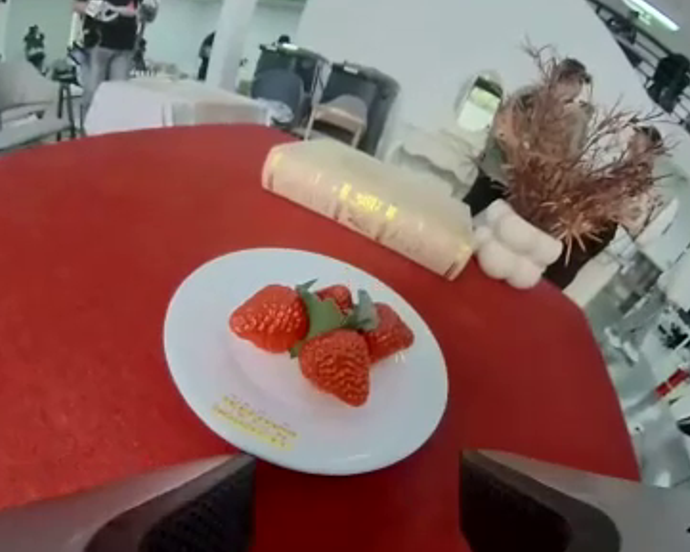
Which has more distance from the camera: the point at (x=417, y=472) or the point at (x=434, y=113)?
the point at (x=434, y=113)
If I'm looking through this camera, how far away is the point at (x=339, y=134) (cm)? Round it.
approximately 201 cm
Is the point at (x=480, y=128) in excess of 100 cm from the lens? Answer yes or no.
yes
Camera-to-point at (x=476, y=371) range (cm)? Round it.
approximately 19 cm
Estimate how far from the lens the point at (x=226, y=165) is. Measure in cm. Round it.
approximately 33 cm
